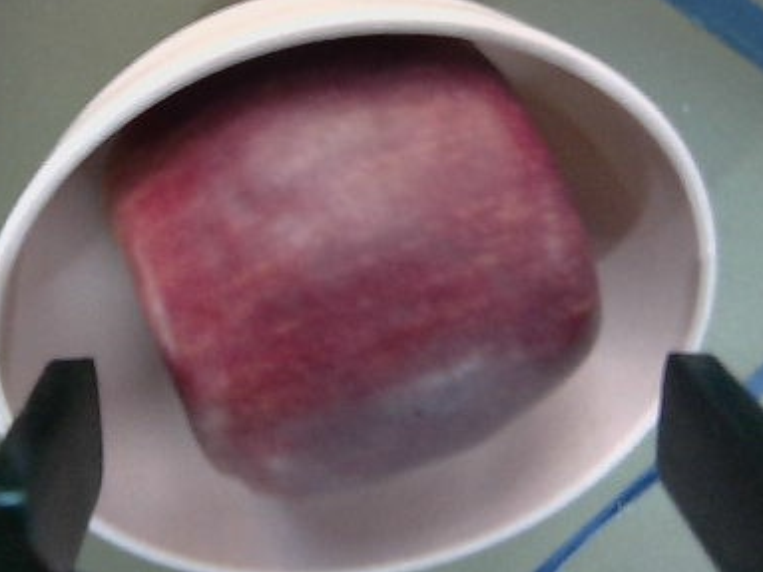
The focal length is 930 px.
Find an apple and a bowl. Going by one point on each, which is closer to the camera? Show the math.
Apple: at (353, 238), depth ≈ 13.8 cm
Bowl: at (56, 297), depth ≈ 16.9 cm
Compare the depths: 13.8 < 16.9
Closer: apple
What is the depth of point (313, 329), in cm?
13.9
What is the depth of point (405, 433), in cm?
14.6
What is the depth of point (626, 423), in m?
0.170
